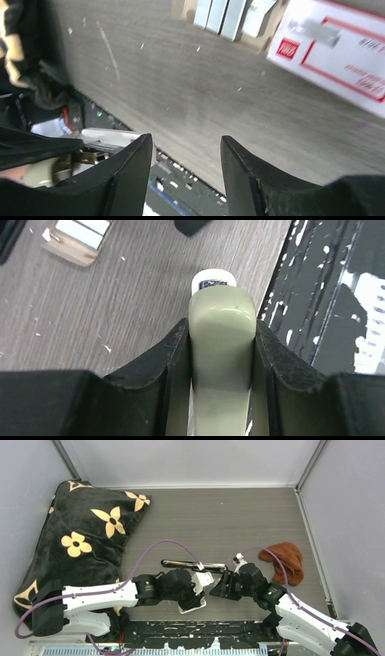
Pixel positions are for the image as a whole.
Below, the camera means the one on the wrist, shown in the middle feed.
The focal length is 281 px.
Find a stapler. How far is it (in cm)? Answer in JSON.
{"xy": [220, 406], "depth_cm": 11.9}
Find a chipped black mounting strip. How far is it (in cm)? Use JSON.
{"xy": [337, 310], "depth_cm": 26.3}
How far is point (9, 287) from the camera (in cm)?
22.7
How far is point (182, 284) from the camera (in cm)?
24.5
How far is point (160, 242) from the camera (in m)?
0.241
